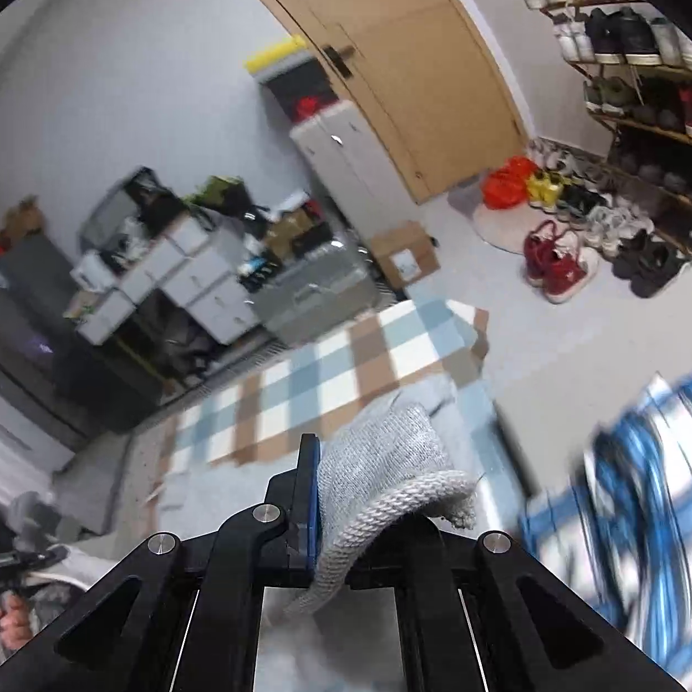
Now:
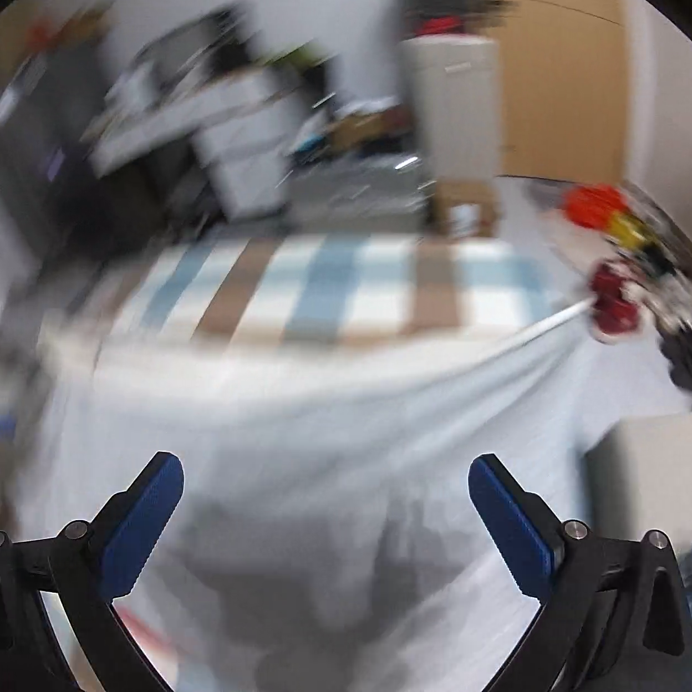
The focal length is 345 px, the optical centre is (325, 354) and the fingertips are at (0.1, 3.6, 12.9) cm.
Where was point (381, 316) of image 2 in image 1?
[344, 399]
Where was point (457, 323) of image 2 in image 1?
[395, 381]
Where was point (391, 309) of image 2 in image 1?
[350, 390]
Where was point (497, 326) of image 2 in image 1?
[419, 370]
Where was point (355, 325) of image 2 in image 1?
[329, 411]
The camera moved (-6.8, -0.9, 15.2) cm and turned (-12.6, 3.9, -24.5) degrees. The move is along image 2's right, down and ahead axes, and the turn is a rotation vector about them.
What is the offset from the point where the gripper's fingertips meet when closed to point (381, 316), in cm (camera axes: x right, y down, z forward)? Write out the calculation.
In image 1: (344, 399)
Lens distortion: small
Without the rotation = (344, 399) rotated by (12.6, -3.9, 24.5) degrees = (317, 324)
Shift in x = 317 - 381 = -64 px
Pixels from centre = 317 - 325 = -8 px
Depth = (focal length * move right - pixels from centre * move ahead) / shift = (345 * (-6.8) - (-8) * 15.2) / (-64) = (-2346 - (-121.6)) / (-64) = -2224.4 / (-64) = 34.8 cm
Right of the camera = (x - centre x) * depth / focal length = (381 - 325) * 34.8 / 345 = 5.6 cm
Down from the camera = (y - centre y) * depth / focal length = (316 - 354) * 34.8 / 345 = -3.8 cm
Offset = (right, down, depth) - fingertips = (5.6, -3.8, 34.8) - (0.1, 3.6, 12.9) = (5.5, -7.4, 21.9) cm
Between the fingers? no
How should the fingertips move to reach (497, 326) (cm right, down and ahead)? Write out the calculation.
In image 1: (419, 370)
Lens distortion: too large to triangulate
Depth ~ 31.3 cm
Right of the camera ~ 17.1 cm
Down from the camera ~ -2.8 cm
Offset = (right, down, depth) - fingertips = (17.1, -2.8, 31.3) - (0.1, 3.6, 12.9) = (17.0, -6.4, 18.4) cm
Between the fingers? no
